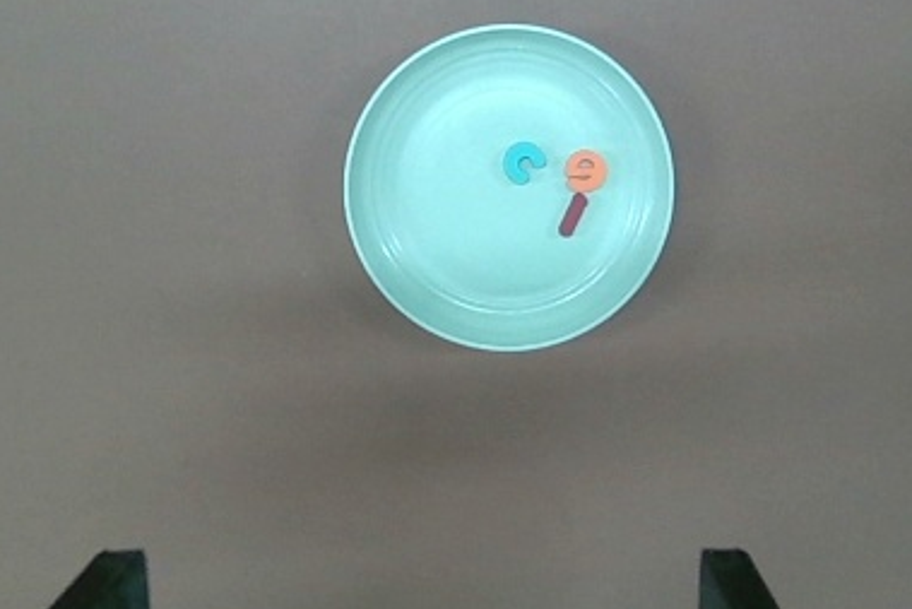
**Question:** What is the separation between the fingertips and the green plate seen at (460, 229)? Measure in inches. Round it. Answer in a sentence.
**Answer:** The gap between the jaw tips and the green plate seen at (460, 229) is about 16 inches.

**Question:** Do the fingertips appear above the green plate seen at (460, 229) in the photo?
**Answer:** No.

